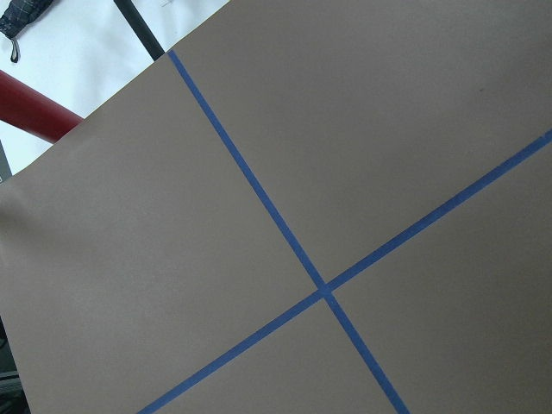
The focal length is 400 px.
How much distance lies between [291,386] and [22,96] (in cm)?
52.0

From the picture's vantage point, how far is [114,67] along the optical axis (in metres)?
0.73

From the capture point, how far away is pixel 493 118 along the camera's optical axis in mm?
414

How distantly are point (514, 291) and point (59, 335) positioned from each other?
52.8 centimetres

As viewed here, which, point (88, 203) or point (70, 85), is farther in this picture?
point (70, 85)

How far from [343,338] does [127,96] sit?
43.6 cm

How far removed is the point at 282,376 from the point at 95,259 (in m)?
0.29

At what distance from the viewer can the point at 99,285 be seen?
0.51 m

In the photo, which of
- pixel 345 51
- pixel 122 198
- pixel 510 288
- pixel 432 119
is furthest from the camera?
pixel 122 198

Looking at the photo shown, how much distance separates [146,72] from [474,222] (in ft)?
1.53

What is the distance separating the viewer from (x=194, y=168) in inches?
20.05

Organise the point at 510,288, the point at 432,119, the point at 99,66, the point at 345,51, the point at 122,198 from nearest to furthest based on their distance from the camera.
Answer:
the point at 510,288 → the point at 432,119 → the point at 345,51 → the point at 122,198 → the point at 99,66

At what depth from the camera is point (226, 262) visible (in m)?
0.47

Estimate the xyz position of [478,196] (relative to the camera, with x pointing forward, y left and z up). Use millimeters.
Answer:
(402, -202, 13)

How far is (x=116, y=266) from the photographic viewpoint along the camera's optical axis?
51.2cm

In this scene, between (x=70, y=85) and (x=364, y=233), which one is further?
(x=70, y=85)

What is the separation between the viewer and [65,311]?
0.52 meters

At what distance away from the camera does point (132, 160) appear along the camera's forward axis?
0.54 meters

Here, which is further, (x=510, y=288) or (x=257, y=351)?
(x=257, y=351)

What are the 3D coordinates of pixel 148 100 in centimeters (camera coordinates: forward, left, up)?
(55.6, 17.7, 15.1)

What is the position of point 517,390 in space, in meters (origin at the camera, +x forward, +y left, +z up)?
(0.356, -0.215, -0.162)

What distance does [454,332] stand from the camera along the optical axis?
381 mm

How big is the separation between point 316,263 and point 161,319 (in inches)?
7.81
